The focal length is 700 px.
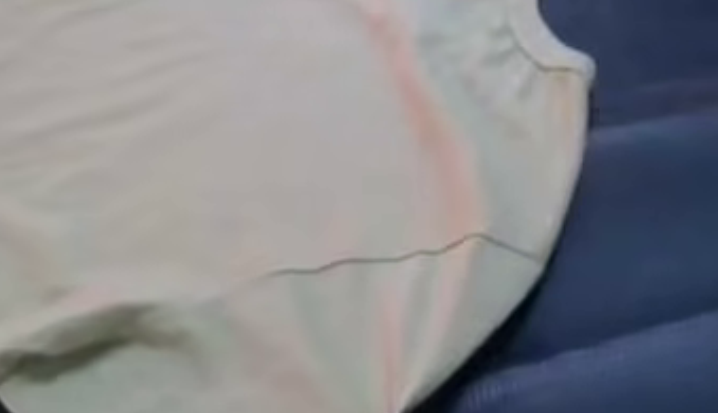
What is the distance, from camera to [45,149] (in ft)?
1.386

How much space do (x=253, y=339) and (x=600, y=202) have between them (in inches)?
6.45

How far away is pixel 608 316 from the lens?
0.880ft

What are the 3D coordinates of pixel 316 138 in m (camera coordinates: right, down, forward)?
(-0.023, -0.035, 0.378)

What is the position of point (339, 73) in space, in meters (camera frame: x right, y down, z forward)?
(-0.011, -0.076, 0.413)

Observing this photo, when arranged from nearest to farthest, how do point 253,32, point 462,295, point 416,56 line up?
point 462,295
point 416,56
point 253,32

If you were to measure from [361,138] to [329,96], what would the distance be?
1.72 inches

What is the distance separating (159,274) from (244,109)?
12.3cm

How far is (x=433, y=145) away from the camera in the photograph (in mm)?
357

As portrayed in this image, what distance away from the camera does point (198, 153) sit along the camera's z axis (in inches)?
15.35

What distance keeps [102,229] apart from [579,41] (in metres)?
0.276

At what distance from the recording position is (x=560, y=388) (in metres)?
0.250

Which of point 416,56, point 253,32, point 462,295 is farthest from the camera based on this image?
point 253,32

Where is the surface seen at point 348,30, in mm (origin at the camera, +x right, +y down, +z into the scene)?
(-7, -108, 444)

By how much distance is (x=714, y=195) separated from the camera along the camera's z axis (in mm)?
299

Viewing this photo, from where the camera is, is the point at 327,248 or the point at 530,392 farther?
the point at 327,248

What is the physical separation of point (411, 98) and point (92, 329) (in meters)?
0.201

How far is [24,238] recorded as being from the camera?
366mm

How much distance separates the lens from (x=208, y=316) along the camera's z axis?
0.307m

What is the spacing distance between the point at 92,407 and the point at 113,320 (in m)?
0.042

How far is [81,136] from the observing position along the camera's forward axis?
1.393 ft

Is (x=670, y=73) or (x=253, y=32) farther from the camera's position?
(x=253, y=32)

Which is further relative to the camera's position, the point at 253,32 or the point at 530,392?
the point at 253,32
